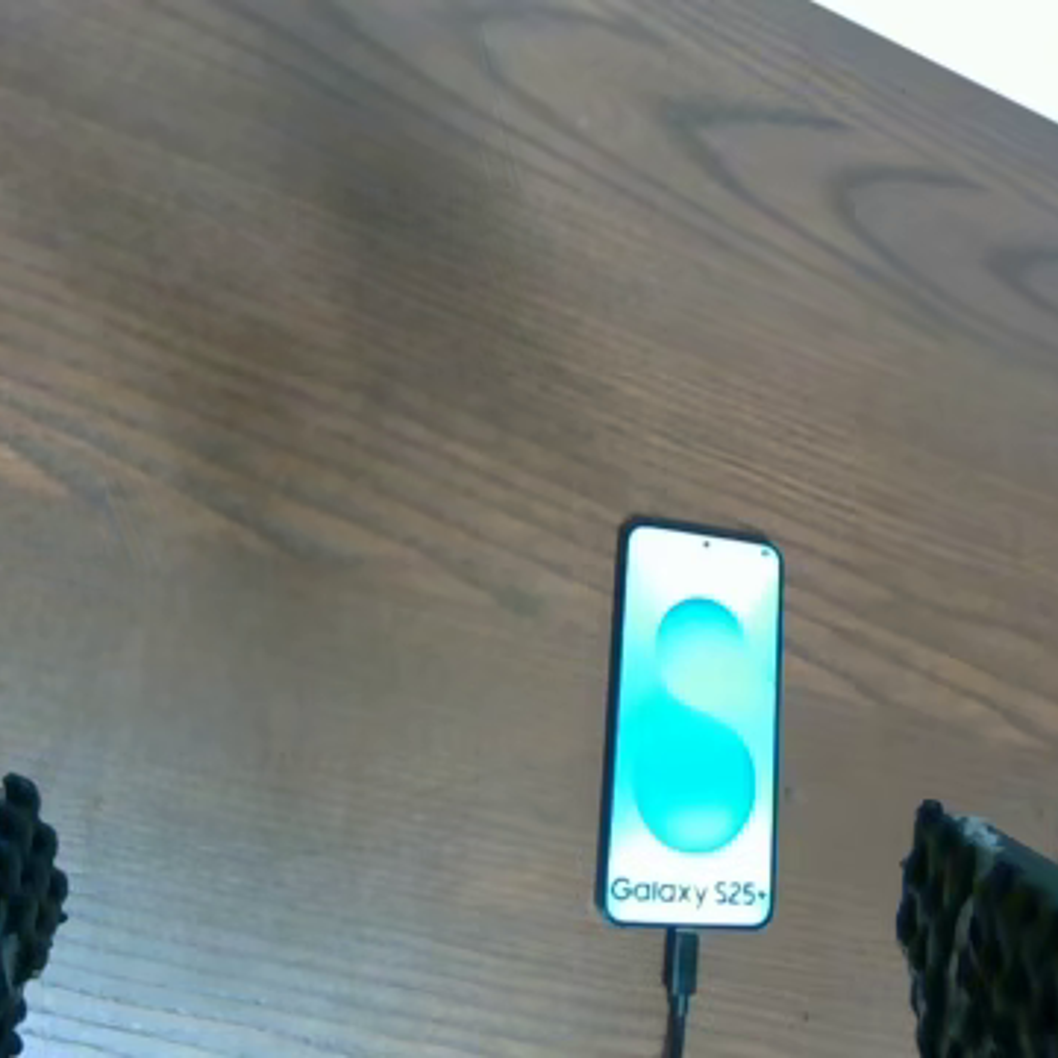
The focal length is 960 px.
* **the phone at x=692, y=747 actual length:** 16 cm.
